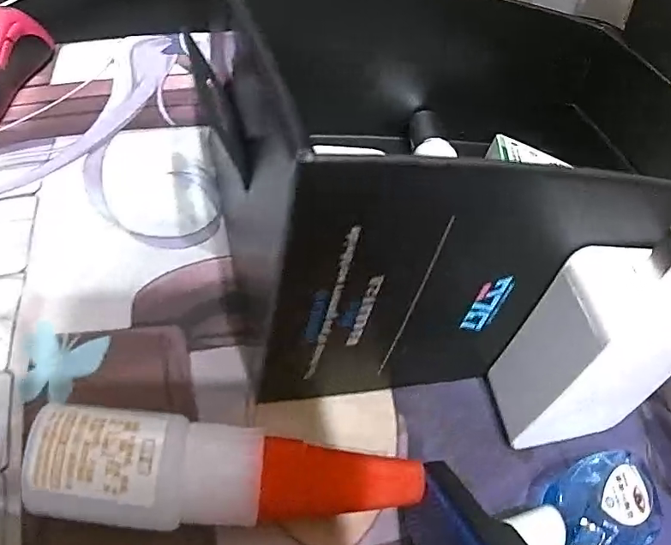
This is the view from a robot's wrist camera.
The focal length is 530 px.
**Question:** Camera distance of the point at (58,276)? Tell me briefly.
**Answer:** The depth at the point at (58,276) is 5.6 in.

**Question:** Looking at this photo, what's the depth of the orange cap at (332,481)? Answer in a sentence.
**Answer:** The orange cap at (332,481) lies at roughly 3.9 in from the camera.

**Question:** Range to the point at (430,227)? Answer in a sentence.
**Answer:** The camera is separated from the point at (430,227) by 3.7 in.

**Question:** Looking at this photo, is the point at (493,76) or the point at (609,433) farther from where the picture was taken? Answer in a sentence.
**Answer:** Seen from the camera, of the point at (493,76) and the point at (609,433) the further one is the point at (493,76).

